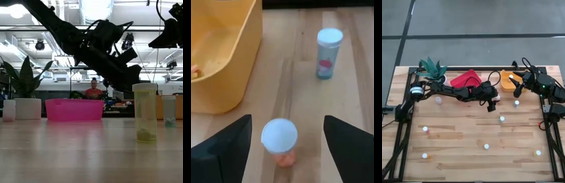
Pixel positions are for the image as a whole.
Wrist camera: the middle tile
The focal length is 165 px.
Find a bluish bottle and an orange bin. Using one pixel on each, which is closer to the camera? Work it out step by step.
Bluish bottle: pixel (328, 53), depth ≈ 18.2 cm
Orange bin: pixel (207, 61), depth ≈ 26.6 cm
Depths: 18.2 < 26.6
Closer: bluish bottle
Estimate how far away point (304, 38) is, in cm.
27.2
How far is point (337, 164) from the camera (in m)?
0.089
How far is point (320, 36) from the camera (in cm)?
17.8
